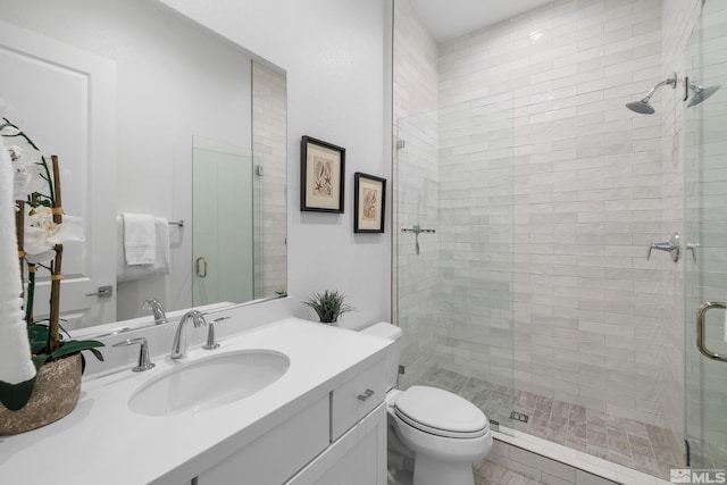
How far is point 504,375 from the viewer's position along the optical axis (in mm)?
1965

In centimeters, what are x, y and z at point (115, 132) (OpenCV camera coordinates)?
(-70, -31, 92)

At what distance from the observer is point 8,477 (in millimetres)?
495

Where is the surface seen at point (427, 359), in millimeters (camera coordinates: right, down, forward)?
(439, 801, 2240)

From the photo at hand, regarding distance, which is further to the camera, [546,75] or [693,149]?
[546,75]

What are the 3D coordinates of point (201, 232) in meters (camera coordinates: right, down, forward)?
(-0.56, -0.04, 1.14)

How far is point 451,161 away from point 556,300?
1.26 metres

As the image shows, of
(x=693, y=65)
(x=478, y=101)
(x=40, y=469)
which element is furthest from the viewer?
(x=478, y=101)

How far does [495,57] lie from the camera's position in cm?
260

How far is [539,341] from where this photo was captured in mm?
2412

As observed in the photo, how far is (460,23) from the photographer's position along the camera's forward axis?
8.50 ft

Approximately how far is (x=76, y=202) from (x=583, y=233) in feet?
8.77

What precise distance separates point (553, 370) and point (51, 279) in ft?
9.04

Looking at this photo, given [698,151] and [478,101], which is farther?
[478,101]

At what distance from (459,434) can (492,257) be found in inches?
40.8

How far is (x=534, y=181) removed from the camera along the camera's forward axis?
2445mm

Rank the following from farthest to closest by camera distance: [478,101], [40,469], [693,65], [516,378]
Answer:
[516,378] → [478,101] → [693,65] → [40,469]

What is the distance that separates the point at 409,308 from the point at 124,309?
1649mm

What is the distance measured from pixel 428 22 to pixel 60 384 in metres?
3.02

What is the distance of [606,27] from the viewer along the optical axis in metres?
2.19

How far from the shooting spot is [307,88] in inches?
60.7

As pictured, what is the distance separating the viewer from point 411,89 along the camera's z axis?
244cm

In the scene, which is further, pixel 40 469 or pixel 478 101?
pixel 478 101
